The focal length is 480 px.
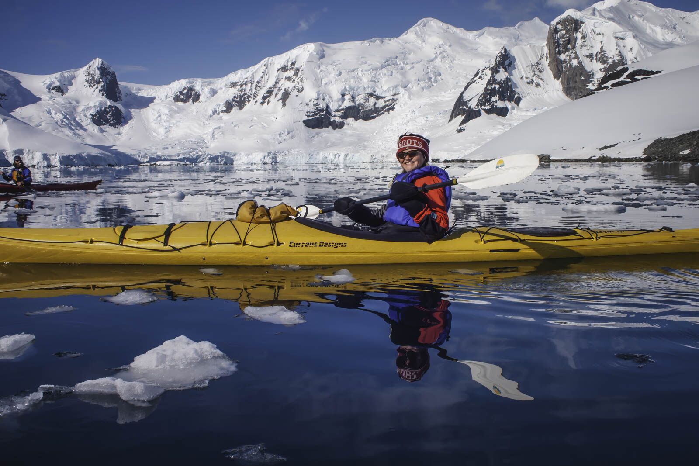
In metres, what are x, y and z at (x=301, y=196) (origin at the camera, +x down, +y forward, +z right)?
(-0.93, 12.28, -1.23)

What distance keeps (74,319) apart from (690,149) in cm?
3703

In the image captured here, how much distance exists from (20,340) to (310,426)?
70.7 inches

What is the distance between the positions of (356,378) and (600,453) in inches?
38.6

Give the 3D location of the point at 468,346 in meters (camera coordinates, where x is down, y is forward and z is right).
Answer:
(0.59, 2.52, 0.63)

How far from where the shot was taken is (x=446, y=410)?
187 centimetres

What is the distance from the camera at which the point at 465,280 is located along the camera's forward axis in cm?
407

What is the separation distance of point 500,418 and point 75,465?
1.49m

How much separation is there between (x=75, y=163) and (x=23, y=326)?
232 feet

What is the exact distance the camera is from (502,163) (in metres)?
5.24

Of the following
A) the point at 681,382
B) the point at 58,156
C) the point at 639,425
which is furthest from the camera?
the point at 58,156

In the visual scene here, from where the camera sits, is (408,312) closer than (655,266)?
Yes

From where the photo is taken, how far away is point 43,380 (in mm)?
2152

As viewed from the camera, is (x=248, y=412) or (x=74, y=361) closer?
(x=248, y=412)

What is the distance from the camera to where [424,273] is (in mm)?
4309

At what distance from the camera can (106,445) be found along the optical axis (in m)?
1.66

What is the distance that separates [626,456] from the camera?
1566mm

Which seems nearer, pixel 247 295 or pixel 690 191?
pixel 247 295

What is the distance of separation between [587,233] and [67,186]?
1345 cm

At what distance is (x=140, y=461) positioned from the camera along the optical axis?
5.17 ft

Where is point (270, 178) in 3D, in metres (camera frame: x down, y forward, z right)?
(-2.77, 24.30, -4.02)

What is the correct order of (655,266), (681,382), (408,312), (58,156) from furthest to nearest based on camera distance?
(58,156) → (655,266) → (408,312) → (681,382)

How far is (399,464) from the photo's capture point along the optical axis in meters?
1.55
